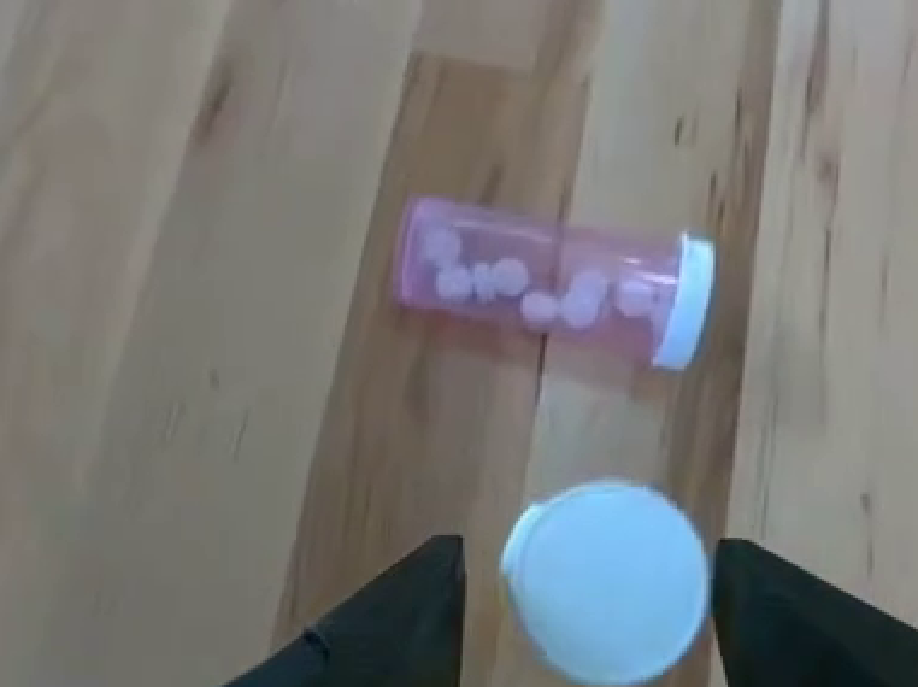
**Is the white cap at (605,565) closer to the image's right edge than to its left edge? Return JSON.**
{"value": "yes"}

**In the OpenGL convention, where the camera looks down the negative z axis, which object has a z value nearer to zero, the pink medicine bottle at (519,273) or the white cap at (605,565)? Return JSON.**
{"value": "the white cap"}

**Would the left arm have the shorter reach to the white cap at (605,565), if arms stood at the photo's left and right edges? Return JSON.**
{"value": "no"}

